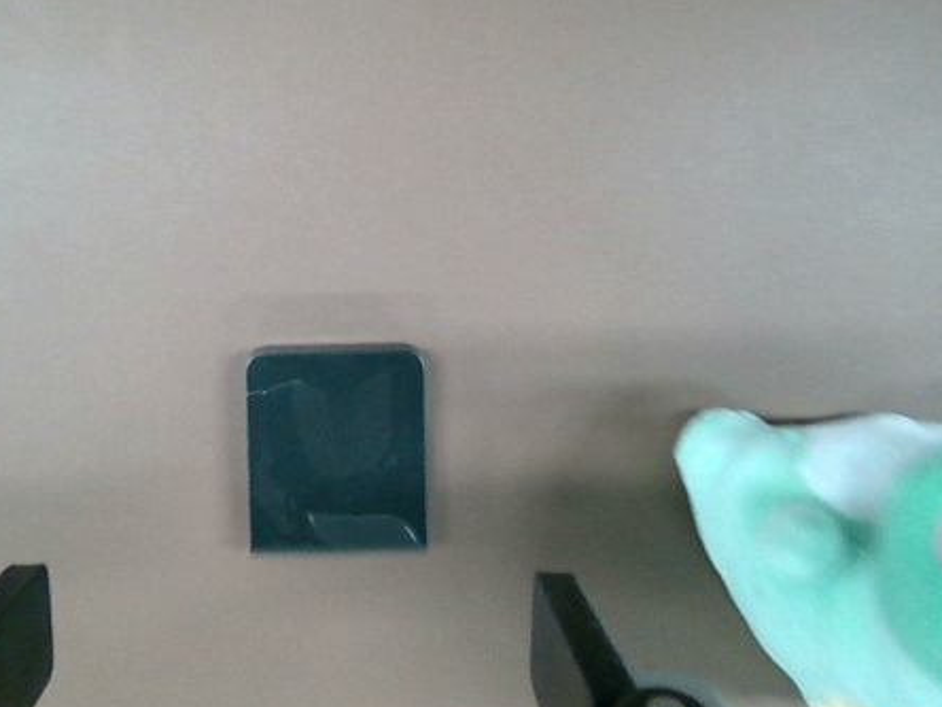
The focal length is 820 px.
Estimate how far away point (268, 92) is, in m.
0.339
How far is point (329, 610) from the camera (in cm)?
35.0
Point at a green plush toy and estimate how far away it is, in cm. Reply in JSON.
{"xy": [887, 578], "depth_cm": 22.6}
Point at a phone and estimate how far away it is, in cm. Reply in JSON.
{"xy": [338, 451], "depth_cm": 34.1}
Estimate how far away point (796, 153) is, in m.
0.345
